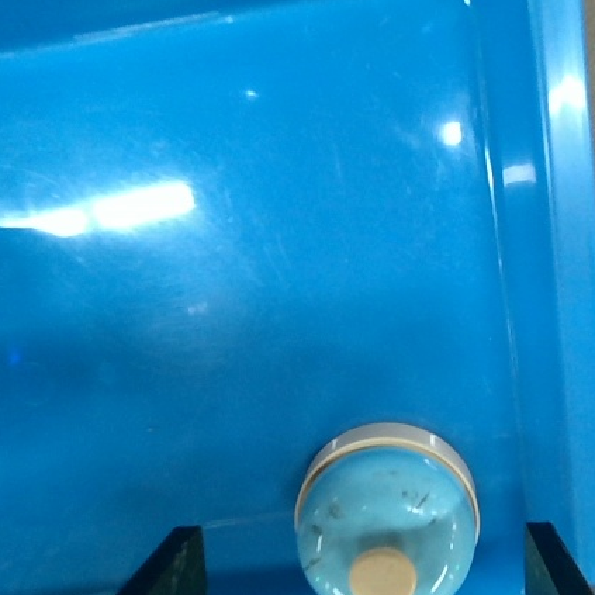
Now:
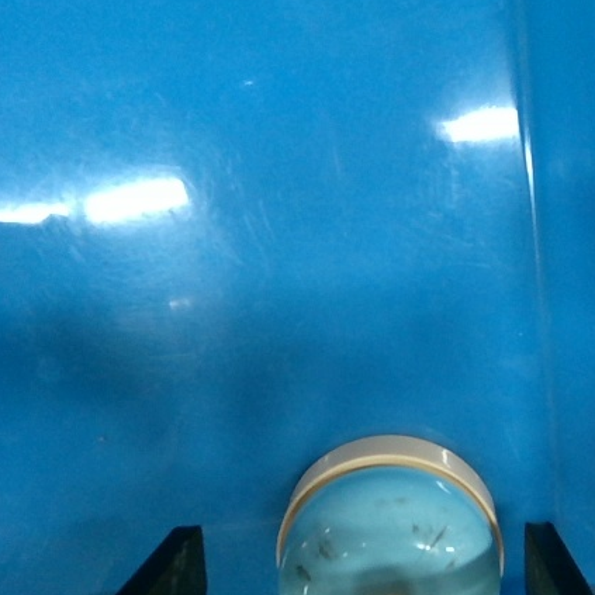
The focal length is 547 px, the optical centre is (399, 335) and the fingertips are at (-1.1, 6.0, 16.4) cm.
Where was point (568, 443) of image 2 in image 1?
[530, 428]
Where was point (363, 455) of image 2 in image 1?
[364, 438]
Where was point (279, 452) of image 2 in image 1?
[295, 438]
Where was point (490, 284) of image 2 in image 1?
[463, 289]
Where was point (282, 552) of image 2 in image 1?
[299, 517]
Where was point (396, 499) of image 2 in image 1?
[389, 472]
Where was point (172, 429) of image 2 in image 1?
[206, 420]
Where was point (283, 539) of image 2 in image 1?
[300, 507]
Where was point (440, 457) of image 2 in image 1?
[428, 440]
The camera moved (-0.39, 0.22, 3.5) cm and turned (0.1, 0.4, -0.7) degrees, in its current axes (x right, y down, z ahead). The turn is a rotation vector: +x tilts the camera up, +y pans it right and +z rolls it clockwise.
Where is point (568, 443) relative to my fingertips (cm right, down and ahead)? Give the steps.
Match in image 1: (530, 428)
Lens distortion: small
Without the rotation = (530, 428) rotated by (-0.1, -0.4, 0.7) degrees = (525, 430)
Shift in x = 525 - 568 = -43 px
Pixels from centre = 525 - 399 = 126 px
Depth = (focal length * move right - pixels from centre * move ahead) / shift = (547 * (-0.39) - 126 * 3.5) / (-43) = (-213.33 - 441) / (-43) = -654.33 / (-43) = 15.2 cm
Right of the camera = (x - centre x) * depth / focal length = (568 - 399) * 15.2 / 547 = 4.7 cm
Down from the camera = (y - centre y) * depth / focal length = (443 - 335) * 15.2 / 547 = 3.0 cm
Offset = (right, down, depth) - fingertips = (4.7, 3.0, 15.2) - (-1.1, 6.0, 16.4) = (5.8, -3.0, -1.2) cm
Between the fingers? no
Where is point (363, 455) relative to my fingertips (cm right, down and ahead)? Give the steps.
Match in image 1: (364, 438)
Lens distortion: small
Without the rotation = (364, 438) rotated by (-0.1, -0.4, 0.7) degrees = (359, 439)
Shift in y = 439 - 455 = -16 px
Pixels from centre = 439 - 335 = 104 px
Depth = (focal length * move down - pixels from centre * move ahead) / shift = (547 * 0.22 - 104 * 3.5) / (-16) = (120.34 - 364) / (-16) = -243.66 / (-16) = 15.2 cm
Right of the camera = (x - centre x) * depth / focal length = (363 - 399) * 15.2 / 547 = -1.0 cm
Down from the camera = (y - centre y) * depth / focal length = (455 - 335) * 15.2 / 547 = 3.3 cm
Offset = (right, down, depth) - fingertips = (-1.0, 3.3, 15.2) - (-1.1, 6.0, 16.4) = (0.1, -2.7, -1.2) cm
Between the fingers? no
